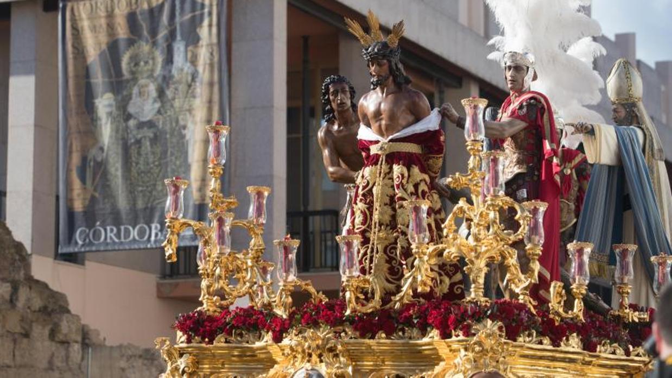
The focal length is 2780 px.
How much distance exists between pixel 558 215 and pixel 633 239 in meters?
1.83

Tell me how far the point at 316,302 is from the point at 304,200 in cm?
2665

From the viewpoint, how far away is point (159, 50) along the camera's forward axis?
36.6 meters

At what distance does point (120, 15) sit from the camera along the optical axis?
37243 millimetres

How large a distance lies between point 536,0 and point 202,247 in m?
5.56

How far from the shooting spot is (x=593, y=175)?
2131cm

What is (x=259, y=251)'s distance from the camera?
62.2ft

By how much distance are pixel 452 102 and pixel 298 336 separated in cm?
2857

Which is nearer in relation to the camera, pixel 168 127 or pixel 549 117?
pixel 549 117

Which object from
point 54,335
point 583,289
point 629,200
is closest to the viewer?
point 583,289

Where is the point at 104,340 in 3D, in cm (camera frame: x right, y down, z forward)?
(-320, 209, 3833)

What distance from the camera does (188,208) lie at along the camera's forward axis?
116ft

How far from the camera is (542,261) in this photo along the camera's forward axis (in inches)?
747

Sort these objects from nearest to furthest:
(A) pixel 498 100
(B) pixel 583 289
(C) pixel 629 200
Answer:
(B) pixel 583 289 < (C) pixel 629 200 < (A) pixel 498 100

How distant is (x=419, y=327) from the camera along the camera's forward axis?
1640cm

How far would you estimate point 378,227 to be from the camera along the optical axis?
18.3 metres

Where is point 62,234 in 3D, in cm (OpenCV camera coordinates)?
(-362, 60, 3673)

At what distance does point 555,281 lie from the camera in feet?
56.6

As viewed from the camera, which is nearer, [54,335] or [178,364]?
[178,364]

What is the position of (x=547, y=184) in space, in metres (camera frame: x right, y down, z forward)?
(1.49, -0.03, 19.61)

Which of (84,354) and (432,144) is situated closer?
(432,144)

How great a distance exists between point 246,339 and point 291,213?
2591 centimetres

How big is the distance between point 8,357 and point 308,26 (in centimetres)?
1154
